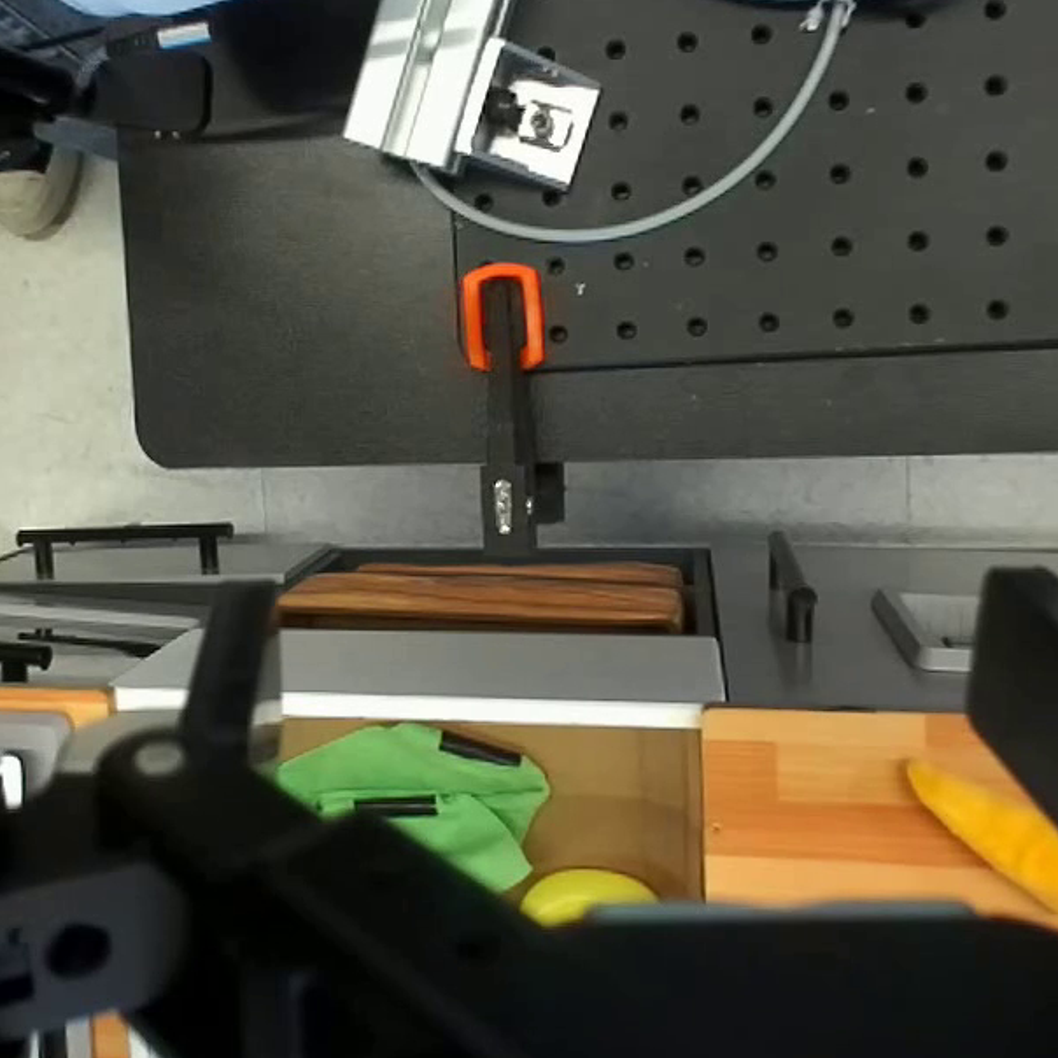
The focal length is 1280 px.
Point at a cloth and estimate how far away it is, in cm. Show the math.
Location: (387, 762)
Edges: (326, 744), (527, 831)
Size in the image = sqrt((527 - 326)**2 + (831 - 744)**2) = 219 px
Real size ~ 13.4 cm
Distance from the camera = focal length * real size / size in the image = 1280 * 13.4 / 219 = 78.3 cm
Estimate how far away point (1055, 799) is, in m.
0.14
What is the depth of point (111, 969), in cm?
11.5
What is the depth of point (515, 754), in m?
0.78
